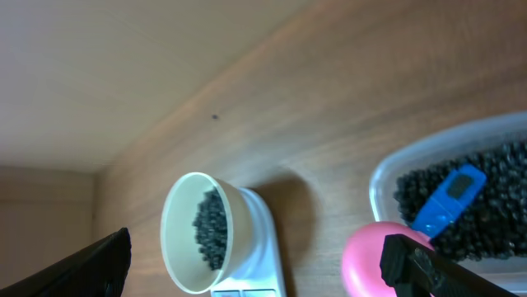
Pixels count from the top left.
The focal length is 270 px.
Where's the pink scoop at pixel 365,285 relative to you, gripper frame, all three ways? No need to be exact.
right by 8 centimeters, then down by 10 centimeters, then forward by 6 centimeters
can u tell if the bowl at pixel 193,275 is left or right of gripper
left
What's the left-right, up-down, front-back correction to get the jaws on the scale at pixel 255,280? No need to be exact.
left by 1 centimeter, then down by 27 centimeters, then forward by 20 centimeters
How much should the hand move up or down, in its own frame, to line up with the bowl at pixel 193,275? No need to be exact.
down by 27 centimeters
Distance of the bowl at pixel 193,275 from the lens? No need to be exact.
40 centimeters
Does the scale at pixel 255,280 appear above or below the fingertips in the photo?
below
